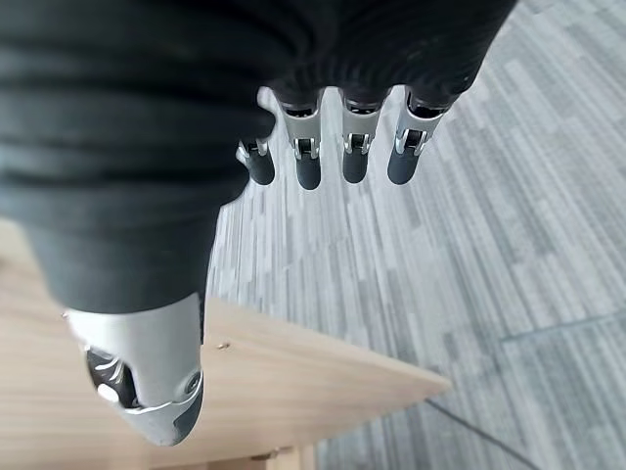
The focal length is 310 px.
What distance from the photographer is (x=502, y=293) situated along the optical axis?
66.1 centimetres

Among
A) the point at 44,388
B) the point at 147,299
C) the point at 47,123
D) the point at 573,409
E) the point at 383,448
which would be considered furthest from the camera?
the point at 383,448

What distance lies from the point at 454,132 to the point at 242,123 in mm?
963

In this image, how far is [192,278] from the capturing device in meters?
0.071

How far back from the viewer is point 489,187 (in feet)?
2.477

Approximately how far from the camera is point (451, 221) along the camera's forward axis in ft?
2.553

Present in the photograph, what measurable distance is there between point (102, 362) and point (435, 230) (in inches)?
32.68

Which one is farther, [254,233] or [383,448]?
[254,233]

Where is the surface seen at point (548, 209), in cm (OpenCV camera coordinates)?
(54.6, -8.5, 66.8)

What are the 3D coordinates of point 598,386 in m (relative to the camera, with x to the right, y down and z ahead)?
(0.524, 0.241, 0.524)

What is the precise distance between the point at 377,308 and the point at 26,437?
707 mm

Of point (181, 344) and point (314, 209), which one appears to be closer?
point (181, 344)

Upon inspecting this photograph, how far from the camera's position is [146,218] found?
5.3cm

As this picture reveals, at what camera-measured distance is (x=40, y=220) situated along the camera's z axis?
0.051 metres

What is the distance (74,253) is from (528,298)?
0.779 metres

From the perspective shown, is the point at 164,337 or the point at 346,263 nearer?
the point at 164,337

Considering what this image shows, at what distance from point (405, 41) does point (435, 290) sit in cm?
75.6

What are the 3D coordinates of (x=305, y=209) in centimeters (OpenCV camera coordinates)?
(3.0, -14.0, 109.2)

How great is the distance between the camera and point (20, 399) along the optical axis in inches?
7.95

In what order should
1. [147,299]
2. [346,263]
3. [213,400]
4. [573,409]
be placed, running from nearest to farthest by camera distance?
[147,299] < [213,400] < [573,409] < [346,263]

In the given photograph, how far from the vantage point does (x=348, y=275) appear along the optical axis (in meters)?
0.897

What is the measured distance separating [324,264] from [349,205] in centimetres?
20.8

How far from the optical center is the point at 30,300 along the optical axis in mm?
129
